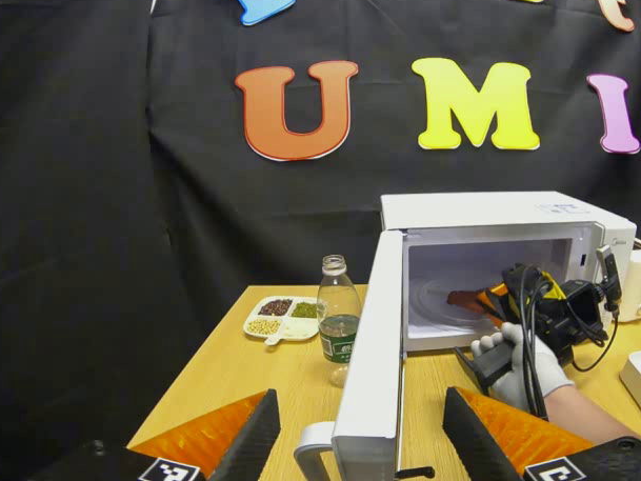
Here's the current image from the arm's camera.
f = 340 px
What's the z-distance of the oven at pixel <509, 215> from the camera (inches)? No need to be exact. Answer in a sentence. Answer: The range from the camera to the oven at pixel <509, 215> is 17 in.
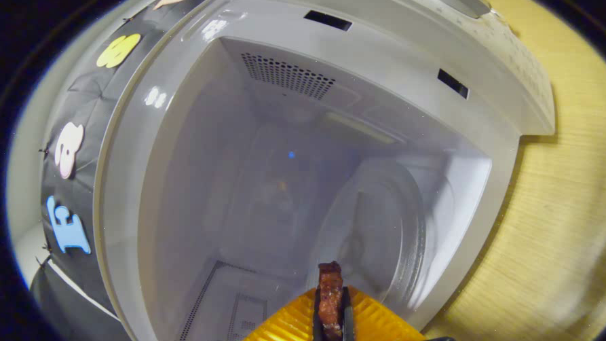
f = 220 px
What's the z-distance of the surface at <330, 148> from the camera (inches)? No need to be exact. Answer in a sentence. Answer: The range from the camera to the surface at <330, 148> is 14 in.
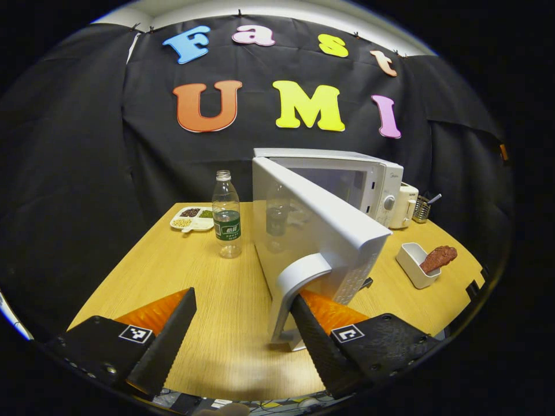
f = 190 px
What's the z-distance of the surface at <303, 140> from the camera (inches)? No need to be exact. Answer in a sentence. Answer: The range from the camera to the surface at <303, 140> is 31 in.
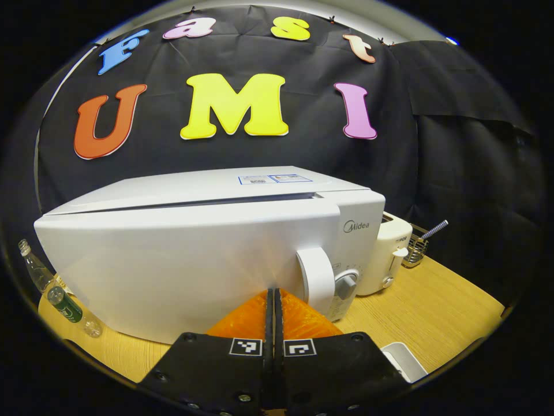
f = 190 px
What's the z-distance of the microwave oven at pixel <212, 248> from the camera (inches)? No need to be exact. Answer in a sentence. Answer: The range from the camera to the microwave oven at pixel <212, 248> is 4 in.
